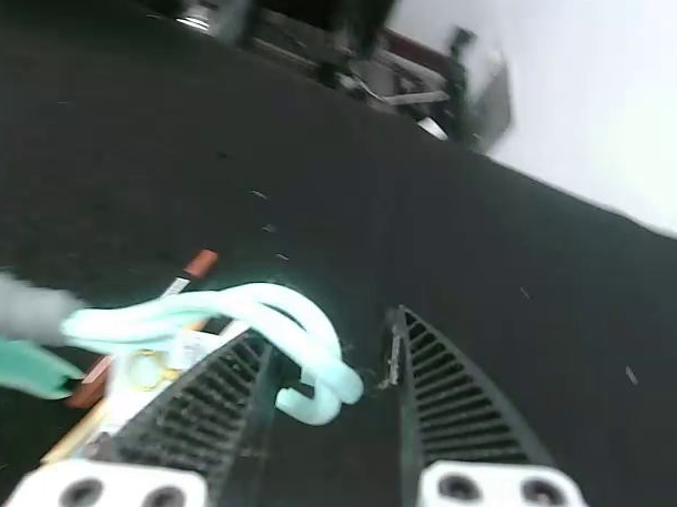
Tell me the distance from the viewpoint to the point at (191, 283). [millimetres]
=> 377
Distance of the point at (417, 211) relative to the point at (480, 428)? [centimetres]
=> 39.5
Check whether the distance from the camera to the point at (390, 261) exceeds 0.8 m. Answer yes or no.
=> no
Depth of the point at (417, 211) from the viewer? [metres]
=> 0.478
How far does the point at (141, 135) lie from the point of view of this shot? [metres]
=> 0.428
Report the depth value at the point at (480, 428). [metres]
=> 0.093
